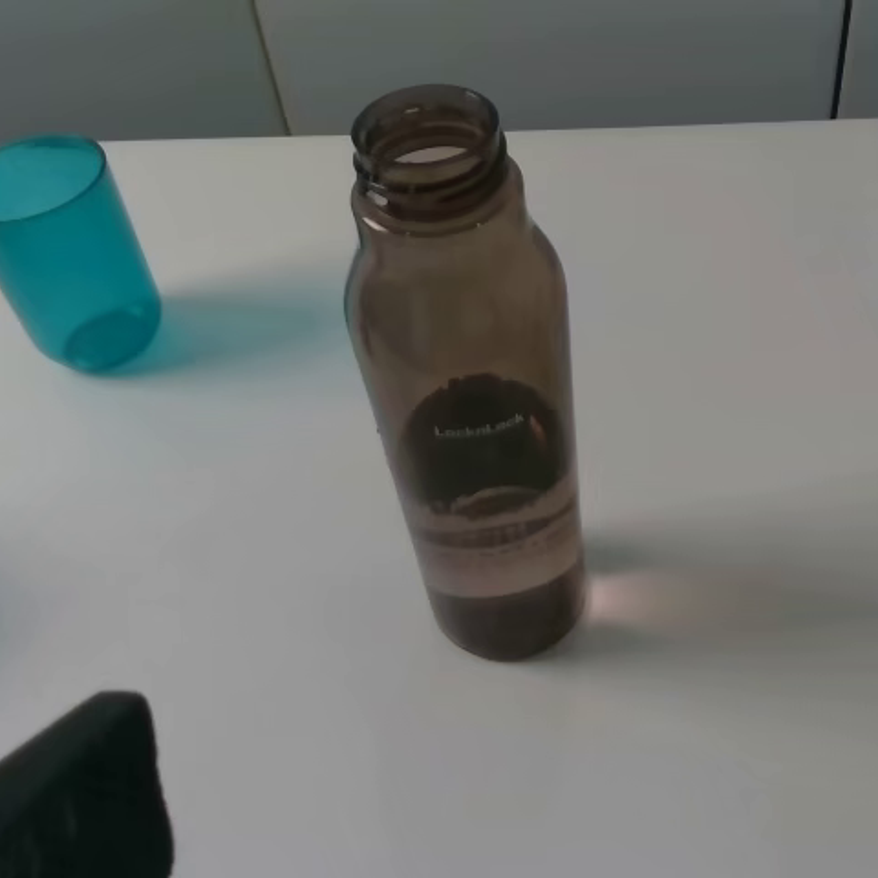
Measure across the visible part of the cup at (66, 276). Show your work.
Actual size ~ 11.8 cm
Opposite edges: (15, 142), (102, 369)
Size in the image = sqrt((102 - 15)**2 + (369 - 142)**2) = 243 px
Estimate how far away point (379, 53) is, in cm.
78.3
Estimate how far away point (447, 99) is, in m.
0.300
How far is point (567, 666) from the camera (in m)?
0.415
